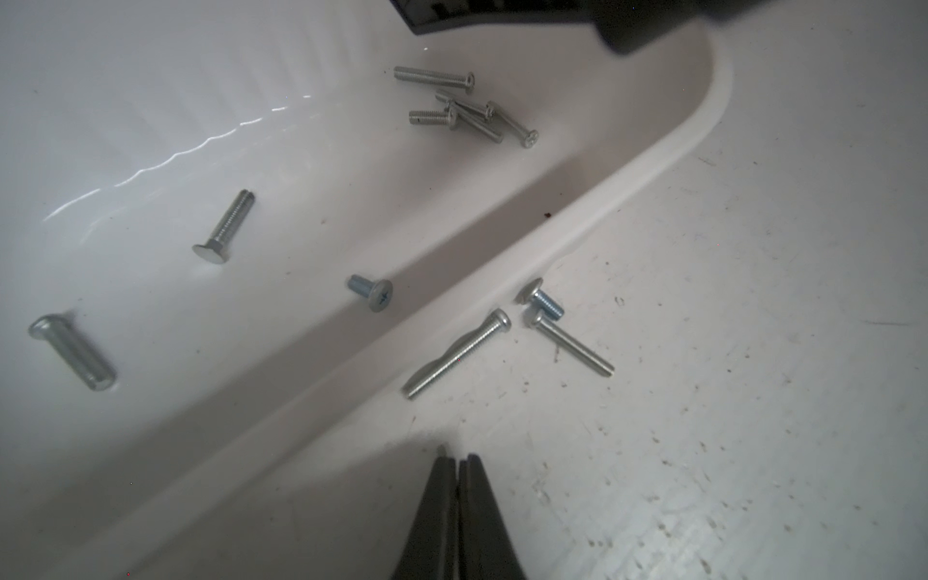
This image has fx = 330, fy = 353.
The distance from the fingertips to the short screw at (529, 136) is 0.14 m.
The fingertips will meet the small silver-grey metal screw at (210, 250) after a gripper-frame move of 0.10 m left, 0.04 m up and 0.06 m forward.
